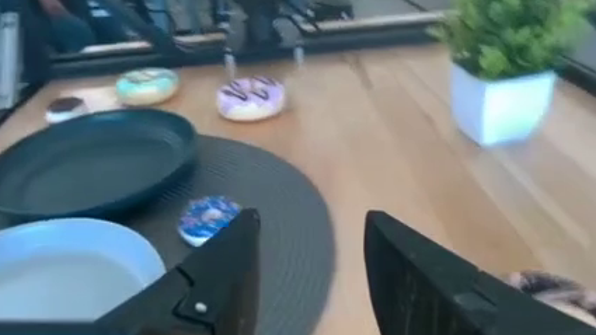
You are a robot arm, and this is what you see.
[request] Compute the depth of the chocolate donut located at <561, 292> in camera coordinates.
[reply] approx. 25.3 cm
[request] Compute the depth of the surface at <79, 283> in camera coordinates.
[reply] approx. 30.4 cm
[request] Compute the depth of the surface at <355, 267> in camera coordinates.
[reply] approx. 31.5 cm
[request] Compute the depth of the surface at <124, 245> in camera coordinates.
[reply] approx. 31.6 cm
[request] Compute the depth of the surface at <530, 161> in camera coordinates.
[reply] approx. 41.7 cm
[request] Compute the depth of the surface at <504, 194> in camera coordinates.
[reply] approx. 37.9 cm
